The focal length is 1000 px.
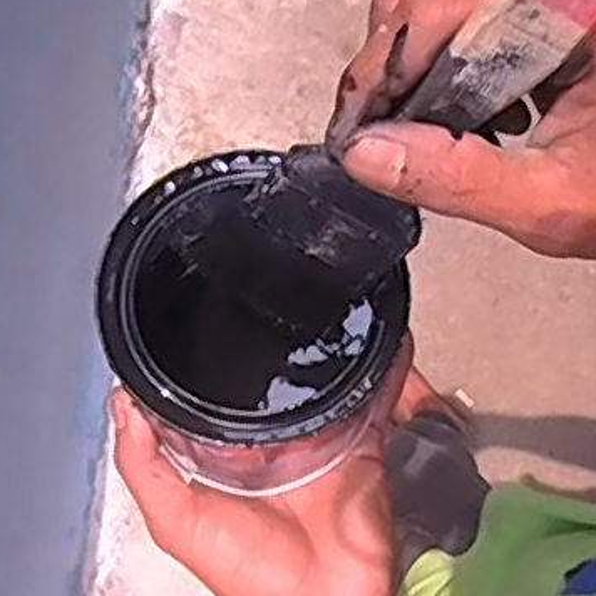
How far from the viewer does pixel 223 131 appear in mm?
1506

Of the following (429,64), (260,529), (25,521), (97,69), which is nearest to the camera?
(429,64)

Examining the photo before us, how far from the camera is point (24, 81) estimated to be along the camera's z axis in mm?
1142

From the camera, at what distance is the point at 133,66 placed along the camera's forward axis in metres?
1.460

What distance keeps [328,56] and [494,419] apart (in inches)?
23.98

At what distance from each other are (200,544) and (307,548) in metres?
0.044

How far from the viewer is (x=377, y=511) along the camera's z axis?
0.427 m

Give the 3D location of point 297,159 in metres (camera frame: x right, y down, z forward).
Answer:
(0.000, -0.039, 0.283)

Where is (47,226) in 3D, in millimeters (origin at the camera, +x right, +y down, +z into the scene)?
(-297, -85, 1204)

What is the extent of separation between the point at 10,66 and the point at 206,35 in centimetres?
49.7

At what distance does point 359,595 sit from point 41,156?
0.900 m

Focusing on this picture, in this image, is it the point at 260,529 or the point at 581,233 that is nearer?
the point at 581,233

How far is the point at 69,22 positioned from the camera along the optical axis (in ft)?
4.156

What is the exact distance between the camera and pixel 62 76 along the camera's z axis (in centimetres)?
126.0

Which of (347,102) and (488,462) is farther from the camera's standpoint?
(488,462)

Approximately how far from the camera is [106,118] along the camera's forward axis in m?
1.397

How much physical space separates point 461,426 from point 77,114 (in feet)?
2.219

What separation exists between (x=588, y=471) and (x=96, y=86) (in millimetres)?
867

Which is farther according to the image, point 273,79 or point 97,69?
point 273,79

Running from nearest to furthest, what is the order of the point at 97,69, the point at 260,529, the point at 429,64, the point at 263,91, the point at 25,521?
the point at 429,64 → the point at 260,529 → the point at 25,521 → the point at 97,69 → the point at 263,91

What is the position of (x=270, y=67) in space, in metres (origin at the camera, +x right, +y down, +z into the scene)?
(-0.042, -0.353, 1.527)

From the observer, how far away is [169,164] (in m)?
1.503

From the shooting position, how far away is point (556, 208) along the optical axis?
0.251 m
